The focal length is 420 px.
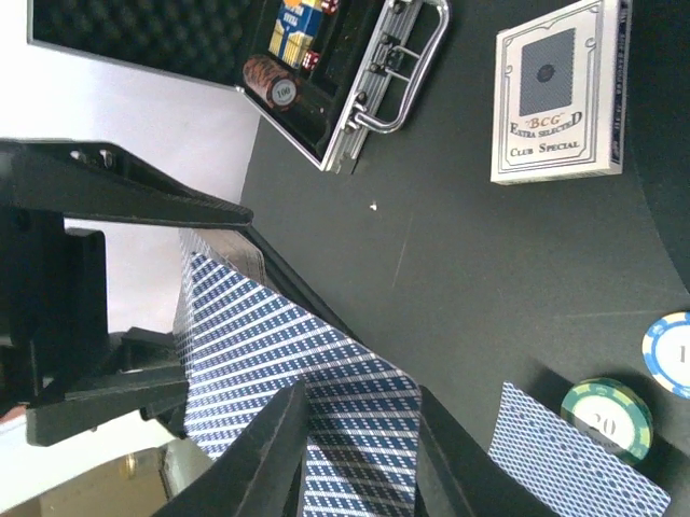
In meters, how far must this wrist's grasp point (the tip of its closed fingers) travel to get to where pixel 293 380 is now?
0.016

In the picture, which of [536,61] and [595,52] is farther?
[536,61]

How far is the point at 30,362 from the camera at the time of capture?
0.152m

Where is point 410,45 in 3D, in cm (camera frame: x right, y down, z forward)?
(5.4, -16.7, 32.7)

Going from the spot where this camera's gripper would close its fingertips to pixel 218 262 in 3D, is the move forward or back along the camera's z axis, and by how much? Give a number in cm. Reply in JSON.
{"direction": "forward", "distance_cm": 3.5}

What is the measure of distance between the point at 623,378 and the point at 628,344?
0.059 ft

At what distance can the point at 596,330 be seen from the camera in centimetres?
22.2

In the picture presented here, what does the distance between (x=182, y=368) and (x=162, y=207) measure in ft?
0.228

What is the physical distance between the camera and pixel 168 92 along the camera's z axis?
0.523m

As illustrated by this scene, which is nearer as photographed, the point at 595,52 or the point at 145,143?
the point at 595,52

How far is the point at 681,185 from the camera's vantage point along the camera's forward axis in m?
0.193

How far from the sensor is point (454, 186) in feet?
0.971

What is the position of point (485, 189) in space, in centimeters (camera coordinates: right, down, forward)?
(9.5, -4.6, 27.6)

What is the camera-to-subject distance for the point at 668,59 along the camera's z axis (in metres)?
0.197

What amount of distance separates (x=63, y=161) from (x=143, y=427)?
0.260 meters

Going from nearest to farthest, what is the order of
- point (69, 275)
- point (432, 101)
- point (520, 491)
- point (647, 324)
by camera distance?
point (520, 491) → point (69, 275) → point (647, 324) → point (432, 101)

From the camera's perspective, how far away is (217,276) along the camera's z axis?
0.433 ft

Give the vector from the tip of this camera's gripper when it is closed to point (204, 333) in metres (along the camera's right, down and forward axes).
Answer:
(-0.049, -0.008, 0.049)

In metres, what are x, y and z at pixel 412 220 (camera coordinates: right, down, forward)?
(0.056, -0.031, 0.327)

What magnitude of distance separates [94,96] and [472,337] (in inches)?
19.16

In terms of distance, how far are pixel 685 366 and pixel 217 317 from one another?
0.674 feet

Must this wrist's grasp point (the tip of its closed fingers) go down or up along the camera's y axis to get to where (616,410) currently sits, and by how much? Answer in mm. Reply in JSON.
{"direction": "down", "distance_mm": 39}

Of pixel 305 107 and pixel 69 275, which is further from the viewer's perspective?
pixel 305 107

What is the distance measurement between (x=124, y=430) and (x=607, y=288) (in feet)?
1.128

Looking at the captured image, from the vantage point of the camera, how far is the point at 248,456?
0.200 feet

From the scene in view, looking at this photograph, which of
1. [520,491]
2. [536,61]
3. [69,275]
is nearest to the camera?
[520,491]

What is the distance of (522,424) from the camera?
0.793 ft
